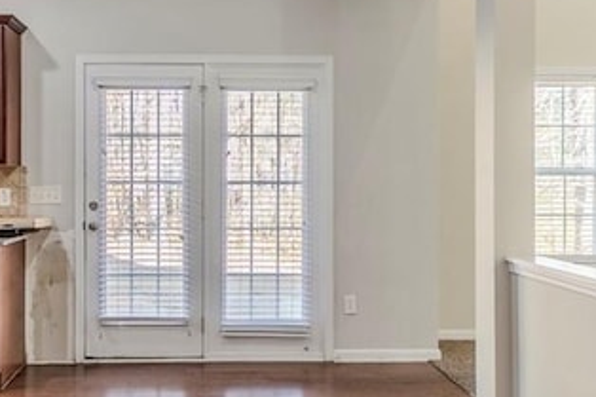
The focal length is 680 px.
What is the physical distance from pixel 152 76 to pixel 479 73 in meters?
2.17

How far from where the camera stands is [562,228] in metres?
5.52

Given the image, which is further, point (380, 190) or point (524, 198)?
point (380, 190)

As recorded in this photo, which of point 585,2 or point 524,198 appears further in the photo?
point 585,2

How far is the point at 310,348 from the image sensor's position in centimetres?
468

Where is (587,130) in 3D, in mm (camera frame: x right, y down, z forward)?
(2235, -533, 5497)

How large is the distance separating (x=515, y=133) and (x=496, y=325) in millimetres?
931

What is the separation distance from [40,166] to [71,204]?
33 cm

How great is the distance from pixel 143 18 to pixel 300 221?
1.75 metres

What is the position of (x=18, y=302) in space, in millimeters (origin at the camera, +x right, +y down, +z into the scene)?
(-1840, 685, 4332)

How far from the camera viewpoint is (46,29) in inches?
177

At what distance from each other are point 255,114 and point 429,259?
1.57m

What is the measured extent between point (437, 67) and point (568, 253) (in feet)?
6.25

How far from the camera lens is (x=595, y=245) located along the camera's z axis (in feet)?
18.1

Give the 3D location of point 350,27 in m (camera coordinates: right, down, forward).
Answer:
(0.35, -1.17, 4.70)

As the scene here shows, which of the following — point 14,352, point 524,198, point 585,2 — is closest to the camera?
point 524,198

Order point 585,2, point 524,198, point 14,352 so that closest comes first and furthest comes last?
point 524,198
point 14,352
point 585,2

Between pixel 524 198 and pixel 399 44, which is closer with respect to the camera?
pixel 524 198

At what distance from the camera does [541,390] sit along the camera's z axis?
314cm

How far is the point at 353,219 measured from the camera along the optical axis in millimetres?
4724

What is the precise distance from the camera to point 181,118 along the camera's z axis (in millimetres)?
4559

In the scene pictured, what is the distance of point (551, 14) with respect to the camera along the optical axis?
5383 millimetres

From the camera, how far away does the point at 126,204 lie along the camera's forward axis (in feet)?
14.8
